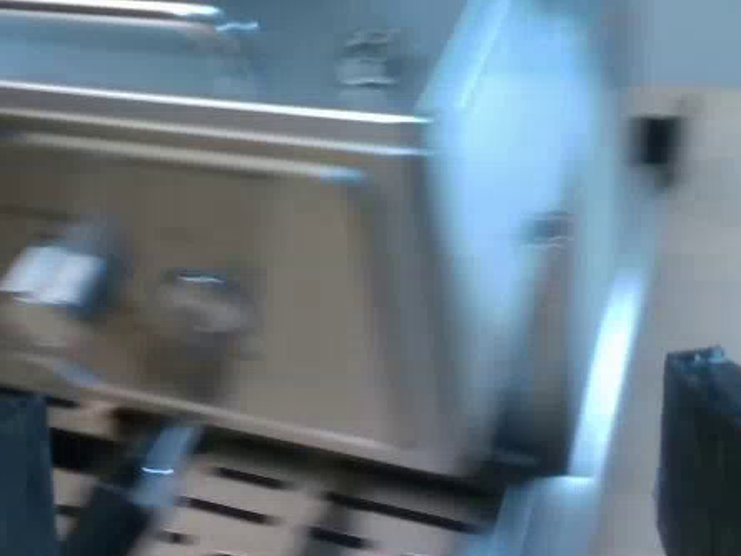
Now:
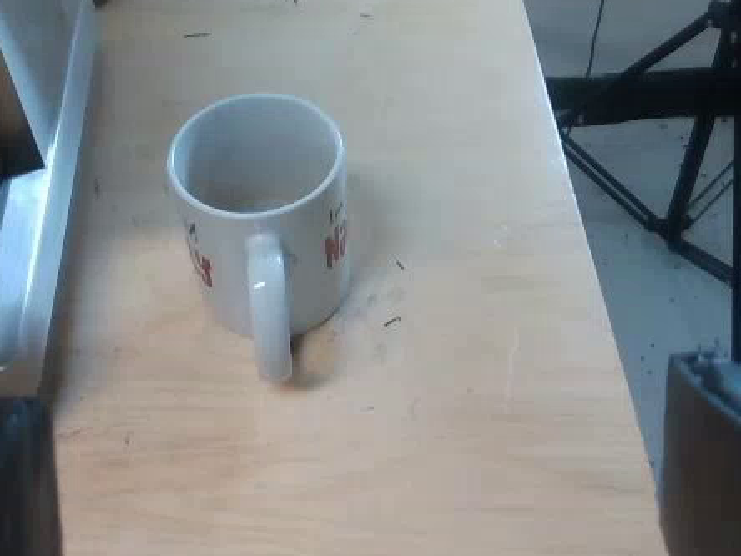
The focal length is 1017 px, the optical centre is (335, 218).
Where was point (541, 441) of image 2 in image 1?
out of view
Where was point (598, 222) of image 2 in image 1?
out of view
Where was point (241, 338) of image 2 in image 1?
out of view
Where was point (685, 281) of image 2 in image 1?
out of view
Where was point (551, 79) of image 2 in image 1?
out of view
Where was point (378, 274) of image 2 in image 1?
out of view
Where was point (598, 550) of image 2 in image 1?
out of view
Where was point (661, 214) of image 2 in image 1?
out of view
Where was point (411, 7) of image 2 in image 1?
out of view
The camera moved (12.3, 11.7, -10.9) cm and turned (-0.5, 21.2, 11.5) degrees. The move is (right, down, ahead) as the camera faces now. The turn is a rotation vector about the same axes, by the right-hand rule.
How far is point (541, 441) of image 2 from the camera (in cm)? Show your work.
Match in image 1: out of view, so can't triangulate
Depth ≈ 46.8 cm
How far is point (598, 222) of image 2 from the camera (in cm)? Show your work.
Match in image 1: out of view, so can't triangulate
Depth ≈ 147.7 cm
